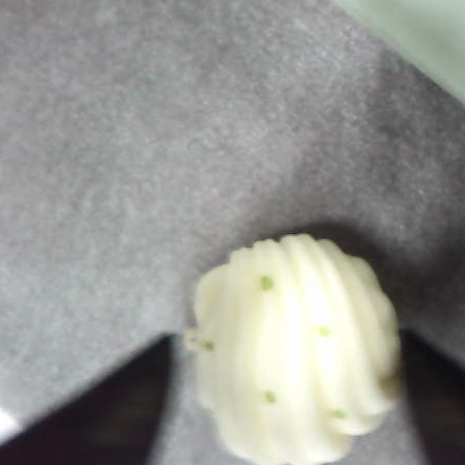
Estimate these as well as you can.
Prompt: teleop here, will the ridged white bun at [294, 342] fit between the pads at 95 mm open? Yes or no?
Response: yes

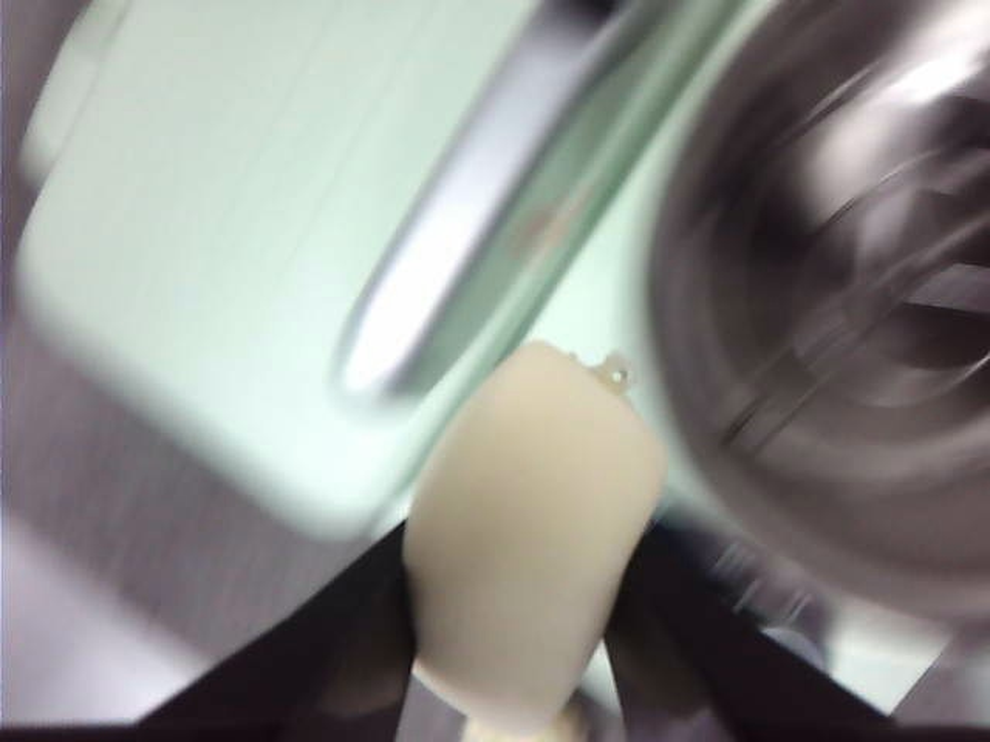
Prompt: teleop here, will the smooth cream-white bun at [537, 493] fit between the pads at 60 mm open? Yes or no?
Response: yes

